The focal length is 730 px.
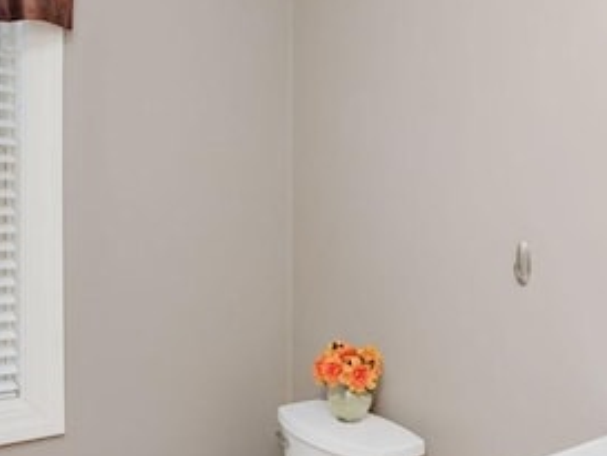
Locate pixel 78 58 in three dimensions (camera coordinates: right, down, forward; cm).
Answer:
(-64, -48, 204)

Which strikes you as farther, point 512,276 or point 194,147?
point 194,147

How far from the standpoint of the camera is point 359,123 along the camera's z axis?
225 cm

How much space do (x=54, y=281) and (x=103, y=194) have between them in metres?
0.28

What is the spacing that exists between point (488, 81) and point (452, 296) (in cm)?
57

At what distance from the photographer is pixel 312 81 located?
95.4 inches

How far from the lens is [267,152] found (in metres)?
2.46

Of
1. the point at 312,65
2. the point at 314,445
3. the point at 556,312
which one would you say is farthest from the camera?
the point at 312,65

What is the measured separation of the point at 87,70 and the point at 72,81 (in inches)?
2.3

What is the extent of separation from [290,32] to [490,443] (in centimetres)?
145

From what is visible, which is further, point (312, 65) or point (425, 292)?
point (312, 65)

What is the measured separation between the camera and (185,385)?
229cm

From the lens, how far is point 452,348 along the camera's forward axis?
198 centimetres

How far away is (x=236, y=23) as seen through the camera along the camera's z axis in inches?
93.0

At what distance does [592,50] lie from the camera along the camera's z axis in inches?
64.9

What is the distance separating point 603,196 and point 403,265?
0.64 meters

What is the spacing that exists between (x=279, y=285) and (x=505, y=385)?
2.97 feet

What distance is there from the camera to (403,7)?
6.85ft

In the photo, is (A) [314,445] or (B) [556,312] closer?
(B) [556,312]

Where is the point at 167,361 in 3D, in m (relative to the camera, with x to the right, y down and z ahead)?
(-0.42, 0.41, 2.25)

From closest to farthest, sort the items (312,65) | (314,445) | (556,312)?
(556,312)
(314,445)
(312,65)

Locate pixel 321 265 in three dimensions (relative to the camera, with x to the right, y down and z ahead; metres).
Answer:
(0.06, 0.12, 2.41)

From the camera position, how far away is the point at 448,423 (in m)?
2.00
